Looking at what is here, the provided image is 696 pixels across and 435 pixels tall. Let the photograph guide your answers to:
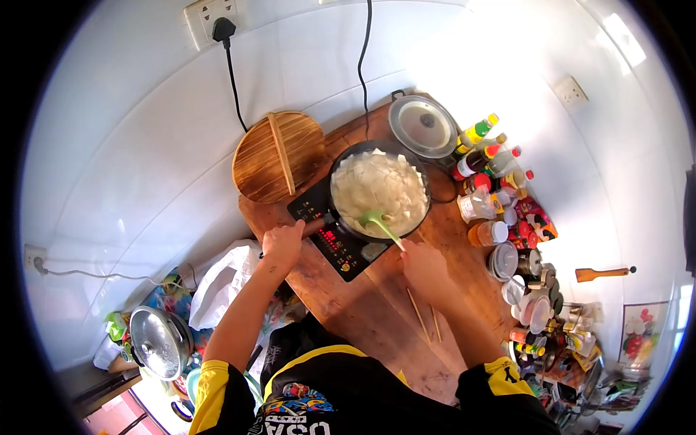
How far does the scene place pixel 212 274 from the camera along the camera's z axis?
0.633 metres

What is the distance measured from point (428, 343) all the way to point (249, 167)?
0.792m

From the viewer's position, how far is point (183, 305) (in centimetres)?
70.5

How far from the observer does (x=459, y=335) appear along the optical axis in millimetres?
329

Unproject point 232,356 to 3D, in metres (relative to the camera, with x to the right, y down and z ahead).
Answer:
(-0.198, 0.208, 0.256)

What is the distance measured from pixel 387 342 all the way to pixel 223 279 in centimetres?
80.4

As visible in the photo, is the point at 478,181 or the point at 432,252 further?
the point at 478,181

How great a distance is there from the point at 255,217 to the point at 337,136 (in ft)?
1.298

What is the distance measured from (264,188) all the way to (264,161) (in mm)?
93

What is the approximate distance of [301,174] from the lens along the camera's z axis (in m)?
0.647

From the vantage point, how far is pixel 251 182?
53.3cm

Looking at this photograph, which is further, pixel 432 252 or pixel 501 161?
pixel 501 161

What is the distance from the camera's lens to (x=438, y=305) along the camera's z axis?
341 millimetres

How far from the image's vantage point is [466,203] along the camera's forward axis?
0.744 metres

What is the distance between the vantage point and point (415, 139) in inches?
27.69

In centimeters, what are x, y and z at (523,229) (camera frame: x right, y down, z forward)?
(61.2, 2.7, 68.0)

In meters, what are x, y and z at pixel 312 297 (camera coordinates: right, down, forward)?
(-0.152, 0.234, 0.658)

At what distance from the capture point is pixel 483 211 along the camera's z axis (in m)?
0.699

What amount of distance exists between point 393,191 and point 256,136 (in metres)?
0.413

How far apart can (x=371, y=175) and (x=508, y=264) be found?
634mm

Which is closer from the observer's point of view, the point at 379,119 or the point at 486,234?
the point at 486,234
